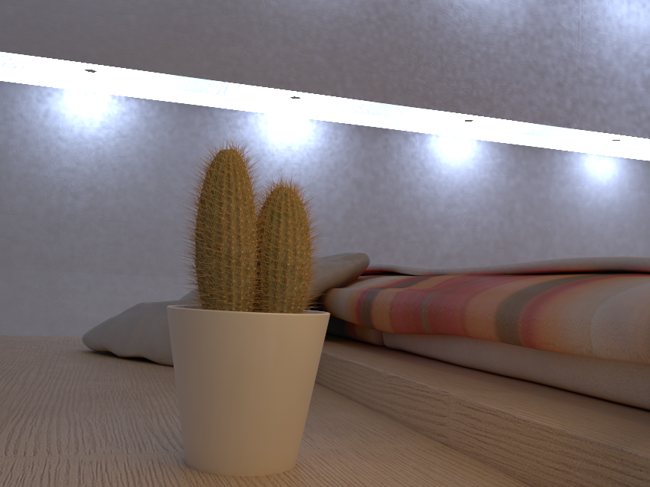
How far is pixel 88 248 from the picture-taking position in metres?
3.04

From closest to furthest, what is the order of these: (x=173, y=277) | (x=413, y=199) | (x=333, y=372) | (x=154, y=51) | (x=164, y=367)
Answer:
(x=333, y=372) → (x=164, y=367) → (x=154, y=51) → (x=173, y=277) → (x=413, y=199)

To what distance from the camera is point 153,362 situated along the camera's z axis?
1.29 meters

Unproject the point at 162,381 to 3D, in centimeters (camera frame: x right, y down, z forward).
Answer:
(-25, 21, 104)

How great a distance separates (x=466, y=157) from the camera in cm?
368

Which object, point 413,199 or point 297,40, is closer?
point 297,40

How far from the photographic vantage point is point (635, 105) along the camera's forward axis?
12.4ft

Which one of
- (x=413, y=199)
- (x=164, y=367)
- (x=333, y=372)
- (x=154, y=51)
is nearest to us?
(x=333, y=372)

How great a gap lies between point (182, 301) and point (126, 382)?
300mm

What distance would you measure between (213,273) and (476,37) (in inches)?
127

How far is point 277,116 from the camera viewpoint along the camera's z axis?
3.36 m

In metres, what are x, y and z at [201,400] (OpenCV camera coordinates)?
(-0.10, 0.13, 0.55)

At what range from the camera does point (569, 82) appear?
365 cm

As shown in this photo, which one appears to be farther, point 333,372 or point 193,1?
point 193,1

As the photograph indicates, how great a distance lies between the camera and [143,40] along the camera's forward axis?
2.95m

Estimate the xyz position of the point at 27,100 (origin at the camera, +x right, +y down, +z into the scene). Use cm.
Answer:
(-133, -64, 299)

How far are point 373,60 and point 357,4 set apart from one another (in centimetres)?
28

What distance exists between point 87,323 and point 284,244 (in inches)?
105

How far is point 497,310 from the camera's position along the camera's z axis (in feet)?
2.58

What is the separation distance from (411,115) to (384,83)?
0.29 metres

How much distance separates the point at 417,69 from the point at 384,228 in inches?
32.2

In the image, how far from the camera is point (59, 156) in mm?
3021

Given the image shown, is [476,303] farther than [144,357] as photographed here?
No
